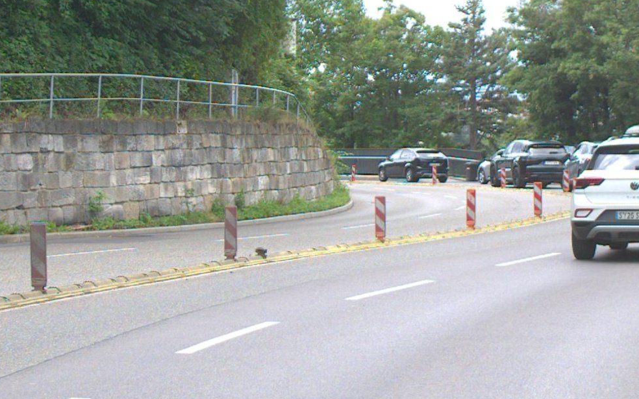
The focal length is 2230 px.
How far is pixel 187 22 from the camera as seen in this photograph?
4630 centimetres

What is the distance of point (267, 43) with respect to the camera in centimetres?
5206

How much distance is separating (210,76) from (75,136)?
11795 mm

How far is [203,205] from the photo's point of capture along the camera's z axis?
43.1 m

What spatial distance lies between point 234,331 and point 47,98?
22737 millimetres

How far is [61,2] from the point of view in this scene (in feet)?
131

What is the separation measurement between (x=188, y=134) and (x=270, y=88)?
14.0m

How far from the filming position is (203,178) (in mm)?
43136

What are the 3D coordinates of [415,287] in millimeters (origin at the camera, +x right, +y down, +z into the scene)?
(1014, 922, 23521)

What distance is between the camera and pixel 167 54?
45.8 meters

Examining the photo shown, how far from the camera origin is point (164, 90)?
1804 inches

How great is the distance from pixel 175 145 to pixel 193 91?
20.7 feet

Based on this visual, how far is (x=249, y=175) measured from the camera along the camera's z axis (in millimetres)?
45986

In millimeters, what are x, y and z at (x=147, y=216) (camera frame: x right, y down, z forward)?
(-3132, 306, 40391)

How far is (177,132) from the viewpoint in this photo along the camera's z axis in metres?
41.9

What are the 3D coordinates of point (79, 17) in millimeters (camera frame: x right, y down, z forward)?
(-4513, -3415, 41680)
